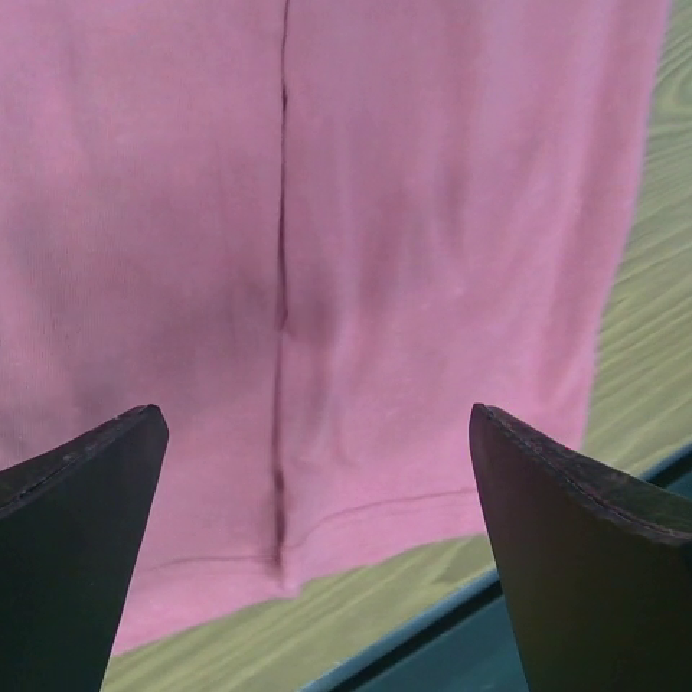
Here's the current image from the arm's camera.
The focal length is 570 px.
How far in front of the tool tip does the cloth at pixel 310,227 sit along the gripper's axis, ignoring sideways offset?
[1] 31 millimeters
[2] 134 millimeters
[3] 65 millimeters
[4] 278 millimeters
3
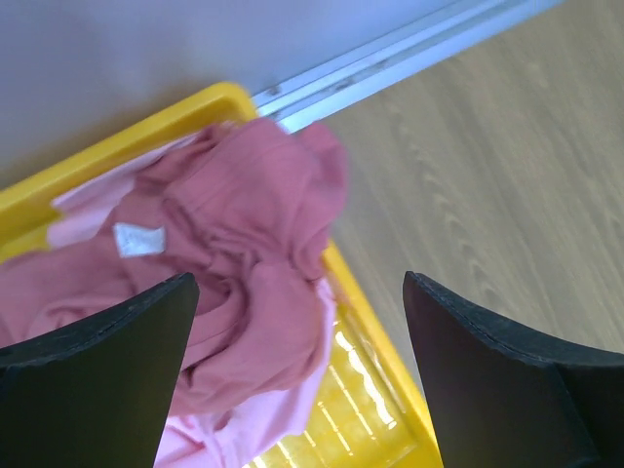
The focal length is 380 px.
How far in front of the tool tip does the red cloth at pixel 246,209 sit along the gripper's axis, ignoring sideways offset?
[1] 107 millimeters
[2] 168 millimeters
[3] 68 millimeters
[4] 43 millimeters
1
